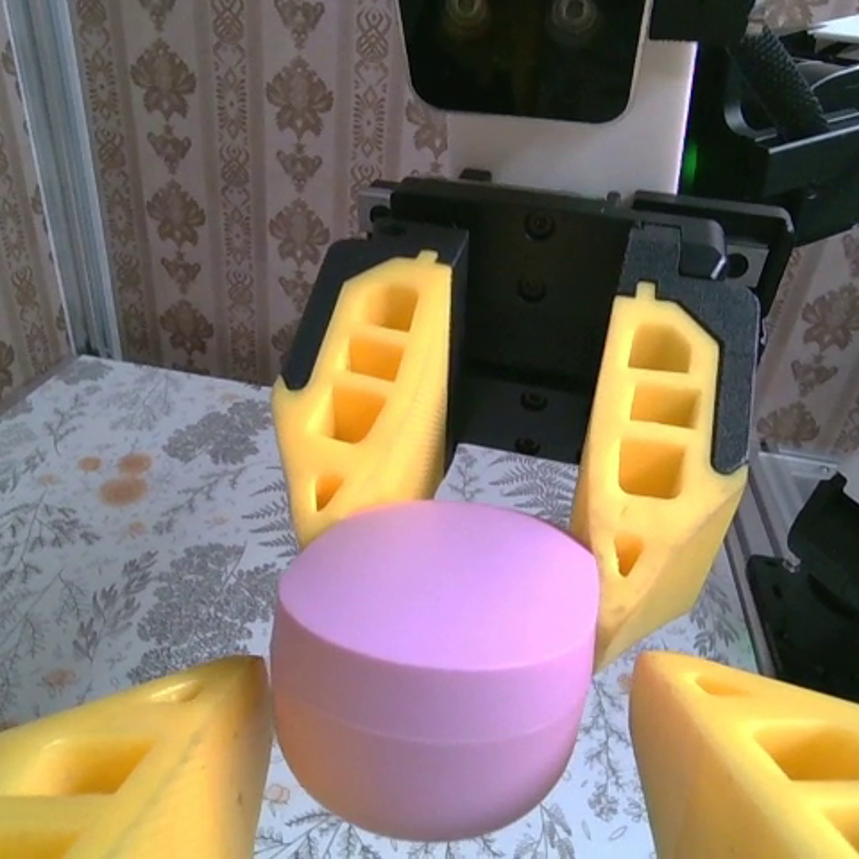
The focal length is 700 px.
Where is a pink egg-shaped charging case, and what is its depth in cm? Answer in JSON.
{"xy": [430, 648], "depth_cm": 7.0}
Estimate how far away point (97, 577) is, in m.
0.52
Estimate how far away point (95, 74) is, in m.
0.70
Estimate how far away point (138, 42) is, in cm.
67.3
